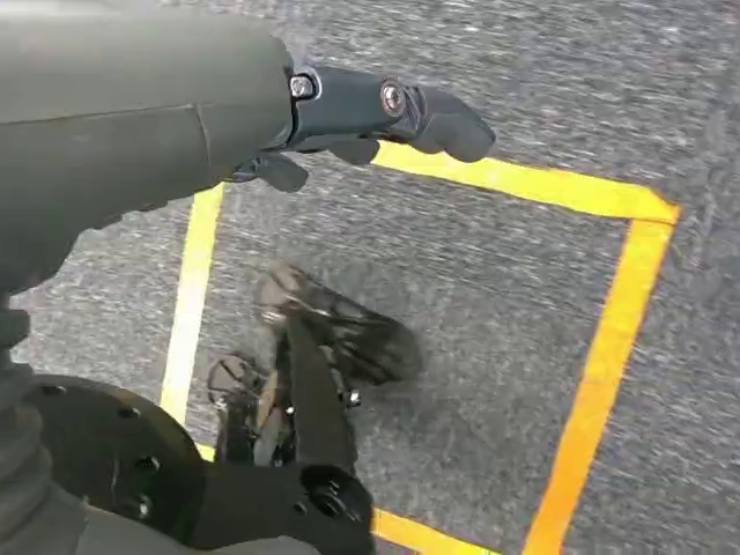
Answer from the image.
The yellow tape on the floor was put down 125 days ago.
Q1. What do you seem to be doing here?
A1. Standing or walking at a marked floor area

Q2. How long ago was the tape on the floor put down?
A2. 125 days ago

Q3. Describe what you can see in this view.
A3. The view looks down at a grey, carpet-like floor with a square outline marked in yellow-orange tape. A robot arm with a grey sleeve and a dark mechanical hand reaches in from the left. Below it are dark mechanical parts, including what look like the robot's legs and feet, some of them blurred.

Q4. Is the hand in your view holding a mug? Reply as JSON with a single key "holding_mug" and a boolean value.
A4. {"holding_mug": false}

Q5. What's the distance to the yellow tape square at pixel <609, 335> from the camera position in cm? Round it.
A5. Its depth is about 17 cm.

